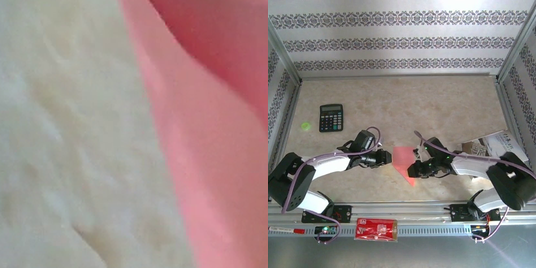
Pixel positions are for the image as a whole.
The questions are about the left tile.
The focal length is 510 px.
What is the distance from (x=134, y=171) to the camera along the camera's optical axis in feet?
0.44

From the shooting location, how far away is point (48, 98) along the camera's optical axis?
164 millimetres

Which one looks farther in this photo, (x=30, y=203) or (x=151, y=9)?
(x=30, y=203)

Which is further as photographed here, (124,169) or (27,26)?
(27,26)

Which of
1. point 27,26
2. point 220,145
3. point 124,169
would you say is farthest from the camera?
point 27,26

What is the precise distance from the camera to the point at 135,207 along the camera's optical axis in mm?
137

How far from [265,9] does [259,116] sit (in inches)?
0.78

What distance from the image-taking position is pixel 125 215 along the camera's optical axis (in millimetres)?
141

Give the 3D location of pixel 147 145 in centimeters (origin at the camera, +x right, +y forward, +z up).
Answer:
(0.4, 12.9, -0.3)

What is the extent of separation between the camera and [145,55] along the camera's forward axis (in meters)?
0.13

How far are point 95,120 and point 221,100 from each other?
1.87 inches

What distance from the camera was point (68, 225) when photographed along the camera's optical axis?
16.7cm

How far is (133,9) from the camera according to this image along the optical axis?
5.00 inches

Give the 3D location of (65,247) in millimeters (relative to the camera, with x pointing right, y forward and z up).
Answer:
(-23, 171, -38)

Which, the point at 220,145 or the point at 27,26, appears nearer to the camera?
the point at 220,145

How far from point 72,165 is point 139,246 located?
0.04m

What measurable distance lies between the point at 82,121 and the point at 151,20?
0.136 ft

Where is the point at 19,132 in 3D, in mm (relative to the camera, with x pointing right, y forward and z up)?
(-40, 184, 0)

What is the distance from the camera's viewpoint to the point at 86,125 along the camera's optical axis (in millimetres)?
150

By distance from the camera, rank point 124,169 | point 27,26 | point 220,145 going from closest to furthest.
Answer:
point 220,145
point 124,169
point 27,26

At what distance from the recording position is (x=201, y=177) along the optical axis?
116mm

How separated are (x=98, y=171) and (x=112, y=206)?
1.1 cm
